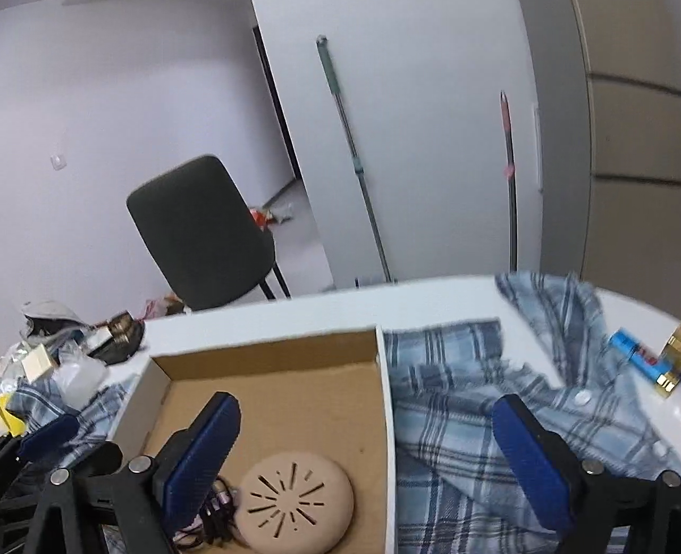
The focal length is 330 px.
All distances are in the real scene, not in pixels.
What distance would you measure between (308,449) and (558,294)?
0.265 m

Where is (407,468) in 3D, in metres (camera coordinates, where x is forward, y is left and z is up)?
(0.188, -0.043, -0.127)

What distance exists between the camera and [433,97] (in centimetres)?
101.8

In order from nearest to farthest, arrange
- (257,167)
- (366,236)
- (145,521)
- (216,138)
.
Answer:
(145,521) < (366,236) < (216,138) < (257,167)

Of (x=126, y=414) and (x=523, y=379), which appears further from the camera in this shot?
(x=126, y=414)

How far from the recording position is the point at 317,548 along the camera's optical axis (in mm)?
140

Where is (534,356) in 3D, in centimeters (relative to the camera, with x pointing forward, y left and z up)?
(23.5, -16.3, -6.5)

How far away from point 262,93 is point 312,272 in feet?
8.688

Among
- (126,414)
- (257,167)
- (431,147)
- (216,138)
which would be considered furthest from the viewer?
(257,167)

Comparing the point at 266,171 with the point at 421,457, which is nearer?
the point at 421,457

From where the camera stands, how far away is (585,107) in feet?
1.774

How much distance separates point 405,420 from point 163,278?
2.236m

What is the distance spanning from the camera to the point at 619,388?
0.158m

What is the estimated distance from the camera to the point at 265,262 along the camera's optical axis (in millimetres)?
1234

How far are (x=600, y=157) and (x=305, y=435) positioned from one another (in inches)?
32.73

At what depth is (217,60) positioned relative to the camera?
2.596 m

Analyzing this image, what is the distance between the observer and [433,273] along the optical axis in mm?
1414

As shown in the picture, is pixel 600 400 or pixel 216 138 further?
pixel 216 138

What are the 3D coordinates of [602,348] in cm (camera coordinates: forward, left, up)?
(19.8, -21.2, -5.4)

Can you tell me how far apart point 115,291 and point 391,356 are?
1966 millimetres

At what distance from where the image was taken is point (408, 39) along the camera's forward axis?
914 mm

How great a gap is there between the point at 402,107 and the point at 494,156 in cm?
38.5

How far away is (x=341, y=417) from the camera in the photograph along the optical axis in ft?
0.762
